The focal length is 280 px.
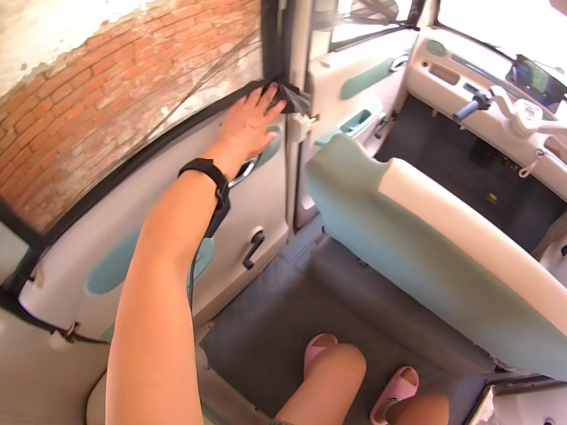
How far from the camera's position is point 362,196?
372mm

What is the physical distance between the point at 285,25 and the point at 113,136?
1.155 metres

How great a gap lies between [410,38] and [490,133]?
1.587 ft

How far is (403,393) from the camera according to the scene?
75.3 cm

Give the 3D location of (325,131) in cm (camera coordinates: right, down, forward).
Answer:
(11.0, -21.6, 71.5)

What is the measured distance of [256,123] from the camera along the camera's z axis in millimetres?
435

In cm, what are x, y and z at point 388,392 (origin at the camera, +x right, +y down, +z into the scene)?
(34.4, 63.1, 76.5)

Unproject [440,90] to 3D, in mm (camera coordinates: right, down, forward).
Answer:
(608, -490, 896)

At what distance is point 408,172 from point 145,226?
319 mm

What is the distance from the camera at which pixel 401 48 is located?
0.767 meters

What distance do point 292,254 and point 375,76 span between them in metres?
0.725

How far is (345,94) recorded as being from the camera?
0.673 m

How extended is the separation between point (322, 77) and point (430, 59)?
0.636 m

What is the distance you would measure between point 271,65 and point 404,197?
1.079ft

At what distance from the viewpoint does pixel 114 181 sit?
0.359m

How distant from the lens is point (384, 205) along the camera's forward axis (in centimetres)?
34.4

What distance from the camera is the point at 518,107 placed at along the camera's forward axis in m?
0.652

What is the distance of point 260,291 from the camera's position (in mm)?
1015
